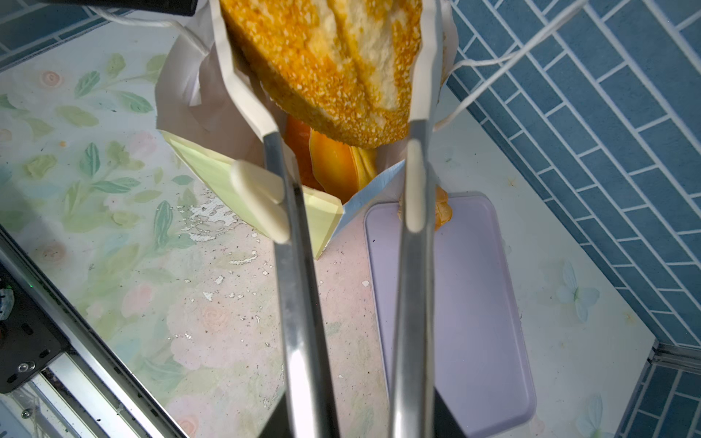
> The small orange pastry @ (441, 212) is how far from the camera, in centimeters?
41.7 centimeters
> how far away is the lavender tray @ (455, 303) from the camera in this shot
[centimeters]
44.4 centimeters
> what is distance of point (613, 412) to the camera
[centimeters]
48.9 centimeters
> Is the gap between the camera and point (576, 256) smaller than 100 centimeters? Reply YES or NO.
YES
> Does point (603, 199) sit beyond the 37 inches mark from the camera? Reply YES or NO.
NO
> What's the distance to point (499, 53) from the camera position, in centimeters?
44.8 centimeters
